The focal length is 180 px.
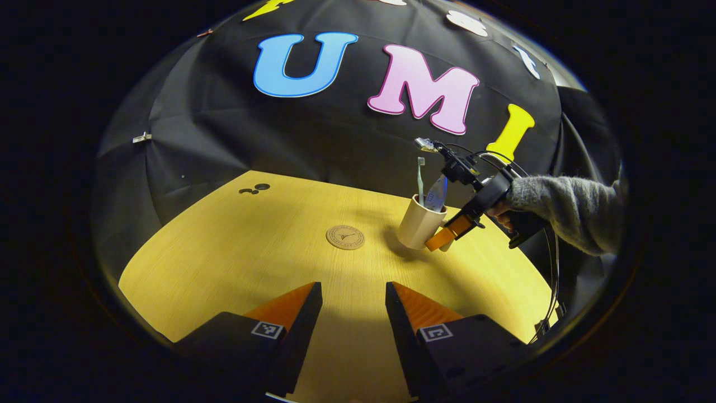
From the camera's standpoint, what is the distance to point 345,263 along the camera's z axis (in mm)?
335

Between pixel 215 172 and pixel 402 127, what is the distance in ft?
2.501

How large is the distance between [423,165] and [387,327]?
59.1 centimetres

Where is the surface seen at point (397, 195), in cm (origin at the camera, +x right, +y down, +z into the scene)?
(16.4, -4.4, 72.2)

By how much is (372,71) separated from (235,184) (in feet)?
2.066

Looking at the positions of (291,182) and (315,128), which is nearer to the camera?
(315,128)

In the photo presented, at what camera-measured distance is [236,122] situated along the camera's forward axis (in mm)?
475

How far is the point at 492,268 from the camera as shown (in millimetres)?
379

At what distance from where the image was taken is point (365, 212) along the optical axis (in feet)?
1.800

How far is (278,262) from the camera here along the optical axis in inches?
11.56

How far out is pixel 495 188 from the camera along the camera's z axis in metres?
0.218

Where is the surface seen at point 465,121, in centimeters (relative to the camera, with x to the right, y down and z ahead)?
(38.3, -33.5, 48.4)

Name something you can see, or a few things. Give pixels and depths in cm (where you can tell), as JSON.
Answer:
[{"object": "pale green toothbrush", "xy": [419, 181]}, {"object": "yellow wooden desktop", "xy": [234, 251], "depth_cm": 28.2}, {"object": "cream cup", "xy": [419, 223], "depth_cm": 34.0}, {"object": "white-and-blue toothpaste tube", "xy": [436, 194], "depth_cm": 33.1}, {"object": "round tan coaster", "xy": [345, 237], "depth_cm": 41.0}]

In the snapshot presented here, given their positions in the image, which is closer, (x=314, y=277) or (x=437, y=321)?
(x=437, y=321)

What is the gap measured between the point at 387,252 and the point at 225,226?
390 mm

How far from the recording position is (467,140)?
533 mm

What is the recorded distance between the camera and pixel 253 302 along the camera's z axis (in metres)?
0.200

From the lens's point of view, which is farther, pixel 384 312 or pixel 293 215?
pixel 293 215
